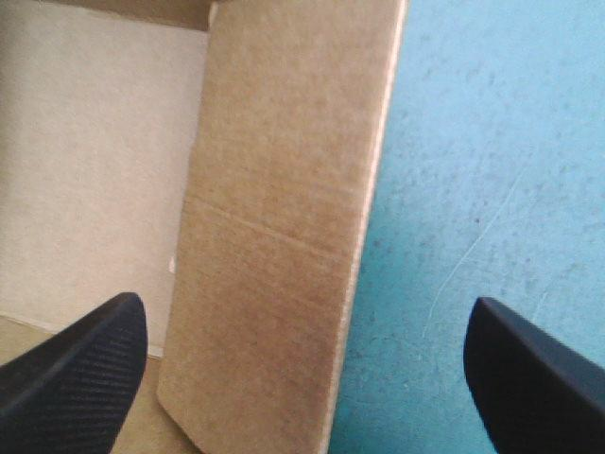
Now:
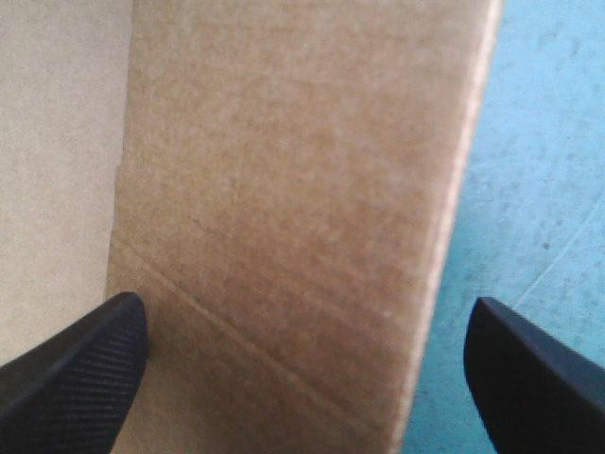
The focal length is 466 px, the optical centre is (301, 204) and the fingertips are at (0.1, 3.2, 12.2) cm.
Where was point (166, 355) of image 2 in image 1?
[222, 260]
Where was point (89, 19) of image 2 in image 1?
[177, 53]
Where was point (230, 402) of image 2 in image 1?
[264, 273]
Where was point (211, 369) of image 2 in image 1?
[252, 258]
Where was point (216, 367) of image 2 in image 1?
[256, 256]
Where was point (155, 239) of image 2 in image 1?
[217, 187]
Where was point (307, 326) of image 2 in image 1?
[310, 211]
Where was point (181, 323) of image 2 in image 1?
[234, 235]
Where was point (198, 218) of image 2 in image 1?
[247, 165]
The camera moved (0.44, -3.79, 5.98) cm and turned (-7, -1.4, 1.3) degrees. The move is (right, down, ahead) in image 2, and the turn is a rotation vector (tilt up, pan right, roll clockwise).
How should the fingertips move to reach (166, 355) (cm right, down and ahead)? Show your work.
Match in image 1: (222, 260)
Lens distortion: small
Corrected for the turn = (222, 260) rotated by (7, 1.4, -1.3) degrees = (235, 204)
Shift in y = 204 − 355 = -151 px
Pixels from centre = 204 − 204 = 0 px
Depth = (focal length × move down − pixels from centre × move ahead) / shift = (466 × (-3.79) − 0 × 5.98) / (-151) = (-1766.14 − 0) / (-151) = -1766.14 / (-151) = 11.7 cm
Right of the camera = (x − centre x) × depth / focal length = (166 − 301) × 11.7 / 466 = -3.4 cm
Down from the camera = (y − centre y) × depth / focal length = (355 − 204) × 11.7 / 466 = 3.8 cm
From the fingertips = (right, down, depth) − fingertips = (-3.4, 3.8, 11.7) − (0.1, 3.2, 12.2) = (-3.5, 0.6, -0.5) cm
Between the fingers? maybe
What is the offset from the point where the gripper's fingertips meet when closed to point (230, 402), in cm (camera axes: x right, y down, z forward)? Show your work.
Match in image 1: (264, 273)
Lens distortion: small
Corrected for the turn = (264, 273) rotated by (7, 1.4, -1.3) degrees = (277, 216)
Shift in y = 216 − 402 = -186 px
Pixels from centre = 216 − 204 = 12 px
Depth = (focal length × move down − pixels from centre × move ahead) / shift = (466 × (-3.79) − 12 × 5.98) / (-186) = (-1766.14 − 71.76) / (-186) = -1837.9 / (-186) = 9.9 cm
Right of the camera = (x − centre x) × depth / focal length = (230 − 301) × 9.9 / 466 = -1.5 cm
Down from the camera = (y − centre y) × depth / focal length = (402 − 204) × 9.9 / 466 = 4.2 cm
From the fingertips = (right, down, depth) − fingertips = (-1.5, 4.2, 9.9) − (0.1, 3.2, 12.2) = (-1.6, 1.0, -2.3) cm
Between the fingers? maybe
